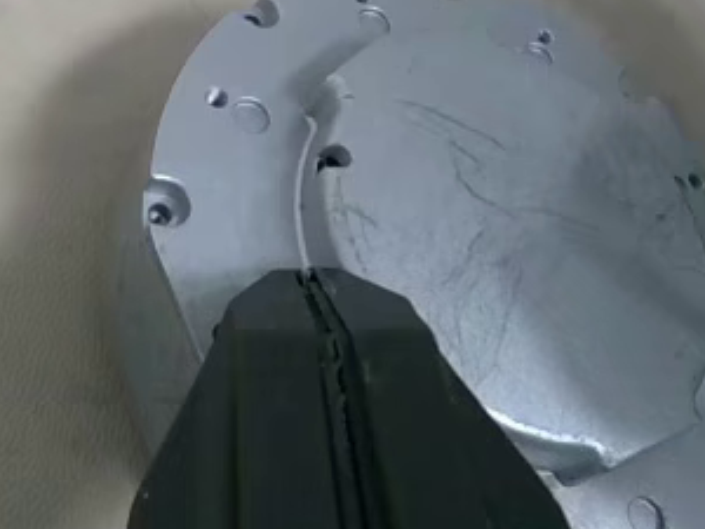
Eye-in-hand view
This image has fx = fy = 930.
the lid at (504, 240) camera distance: 12.1 centimetres.
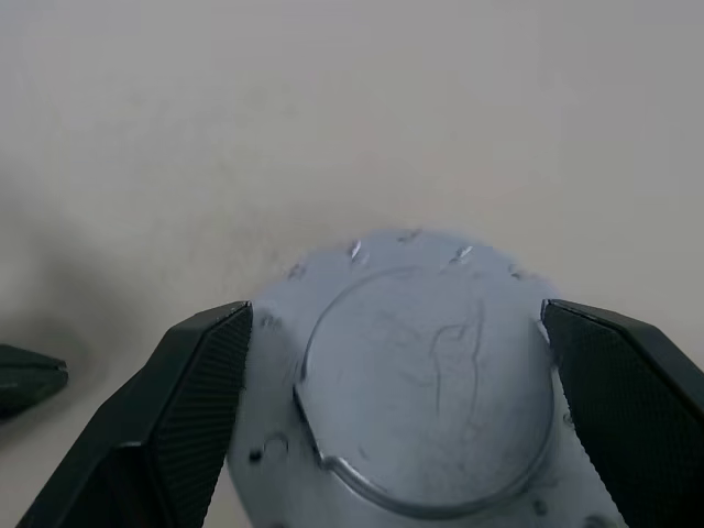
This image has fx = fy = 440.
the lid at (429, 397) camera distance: 8.7 centimetres.
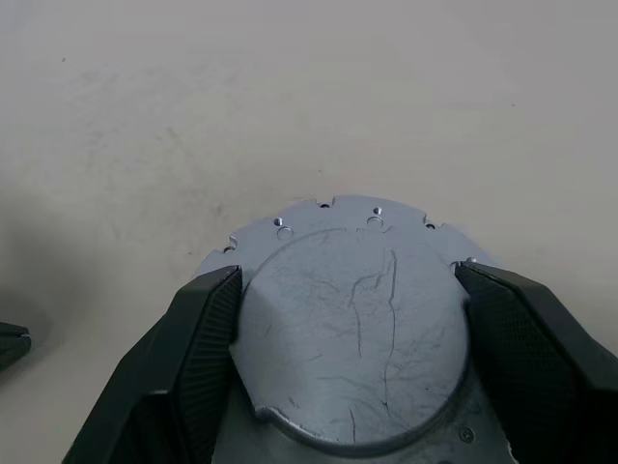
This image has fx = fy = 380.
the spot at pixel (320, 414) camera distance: 7.6 centimetres.
